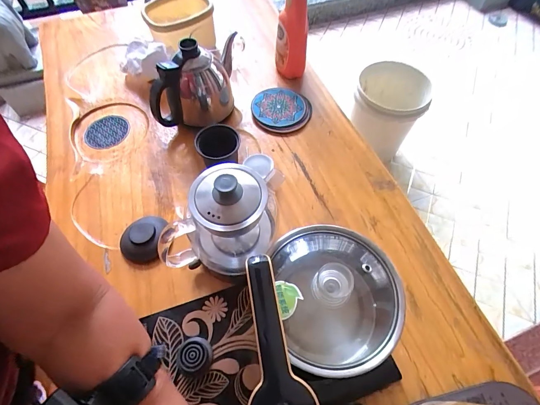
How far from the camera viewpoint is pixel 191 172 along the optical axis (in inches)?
22.50

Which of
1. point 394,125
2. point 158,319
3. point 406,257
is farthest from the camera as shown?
point 394,125

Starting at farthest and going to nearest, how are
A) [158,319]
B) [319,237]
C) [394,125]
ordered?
[394,125]
[158,319]
[319,237]

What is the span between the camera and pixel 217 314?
1.434 feet

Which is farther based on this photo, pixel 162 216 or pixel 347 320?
pixel 162 216

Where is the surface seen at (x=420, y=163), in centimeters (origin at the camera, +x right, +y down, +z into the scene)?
(68.8, -18.1, 141.7)

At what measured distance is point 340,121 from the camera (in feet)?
2.08

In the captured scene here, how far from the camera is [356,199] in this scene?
1.762 ft

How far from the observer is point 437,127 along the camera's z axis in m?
1.28

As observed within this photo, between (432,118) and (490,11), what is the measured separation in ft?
4.71

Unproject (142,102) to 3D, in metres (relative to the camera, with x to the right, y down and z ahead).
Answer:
(-0.280, -0.220, 0.677)

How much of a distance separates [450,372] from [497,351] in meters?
0.08

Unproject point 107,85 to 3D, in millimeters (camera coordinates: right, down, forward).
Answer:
(-374, -269, 709)

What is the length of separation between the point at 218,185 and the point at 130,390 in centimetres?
20.8

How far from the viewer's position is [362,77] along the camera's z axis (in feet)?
4.07

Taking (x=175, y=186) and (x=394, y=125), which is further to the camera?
(x=394, y=125)

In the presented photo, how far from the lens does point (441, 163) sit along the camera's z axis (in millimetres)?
1406

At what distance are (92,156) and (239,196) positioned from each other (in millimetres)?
423

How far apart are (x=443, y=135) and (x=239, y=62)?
1.02 m

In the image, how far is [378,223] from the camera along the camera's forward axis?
1.703 ft

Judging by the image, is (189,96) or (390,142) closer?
(189,96)

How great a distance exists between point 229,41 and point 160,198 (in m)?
0.31

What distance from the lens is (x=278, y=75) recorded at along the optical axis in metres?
0.69
